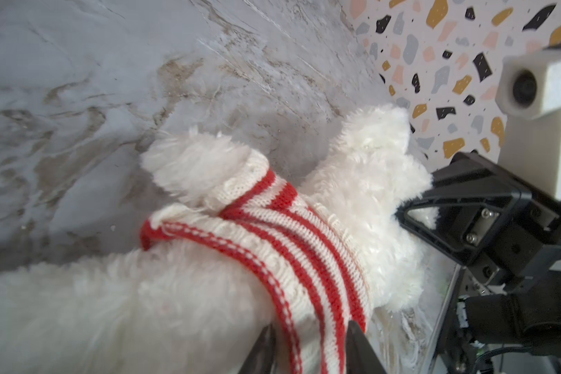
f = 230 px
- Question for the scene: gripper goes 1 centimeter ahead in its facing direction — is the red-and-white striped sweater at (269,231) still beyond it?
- yes
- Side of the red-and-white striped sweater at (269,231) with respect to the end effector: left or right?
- left
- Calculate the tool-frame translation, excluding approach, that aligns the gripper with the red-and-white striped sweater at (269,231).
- left: 1.6 cm, up: 3.3 cm
